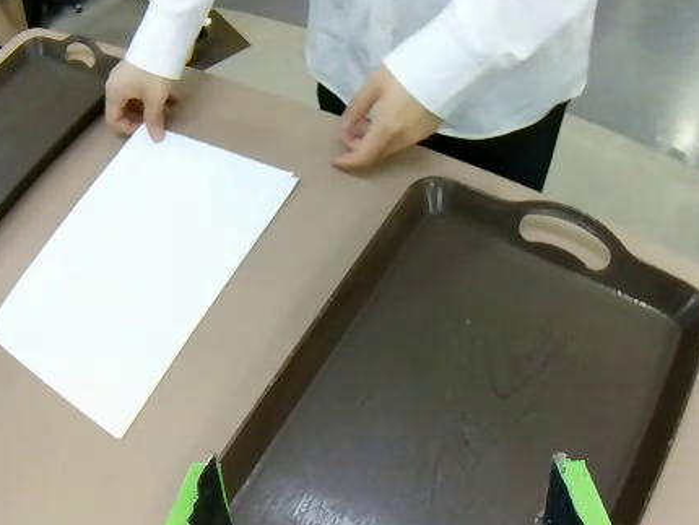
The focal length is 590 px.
What's the depth of the surface at (x=590, y=517) in this frame? No need to be exact. Use a full sentence.

In camera coordinates, the surface at (x=590, y=517) has a depth of 10 centimetres.

Compute the depth of the surface at (x=366, y=480) in camera coordinates. No need to be exact. Use a full sentence.

Relative to the camera, the surface at (x=366, y=480) sits at a depth of 41 centimetres.

Depth order question: does the surface at (x=335, y=12) come after the surface at (x=62, y=4) going away from the camera? Reply YES or NO.

NO.

What distance is the surface at (x=688, y=306) from the camera at? No need to be exact. Use a full sentence.

The z-distance from the camera to the surface at (x=688, y=306) is 44 centimetres.

Estimate the camera's range to the surface at (x=298, y=225). No need to be exact. Use a full sentence.

Relative to the camera, the surface at (x=298, y=225) sits at a depth of 55 centimetres.

